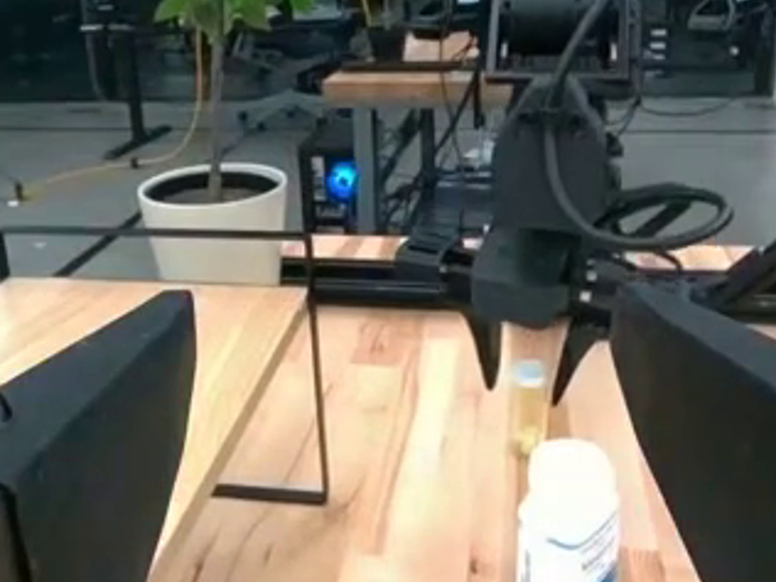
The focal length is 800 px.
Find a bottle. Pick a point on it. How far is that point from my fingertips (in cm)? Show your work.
Where the fingertips would meet: at (403, 325), depth ≈ 11.0 cm
Bottle: at (570, 509), depth ≈ 38.3 cm
Ahead = object depth - fingertip depth = 38.3 - 11.0 = 27.3 cm
Right of the fingertips ≈ 10.7 cm
Down from the fingertips ≈ 13.8 cm
Total distance = √(ahead² + right² + down²) = √(27.3² + 10.7² + 13.8²) = 32.4 cm
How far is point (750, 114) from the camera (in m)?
4.977
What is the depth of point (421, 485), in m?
0.518
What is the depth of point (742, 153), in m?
4.119
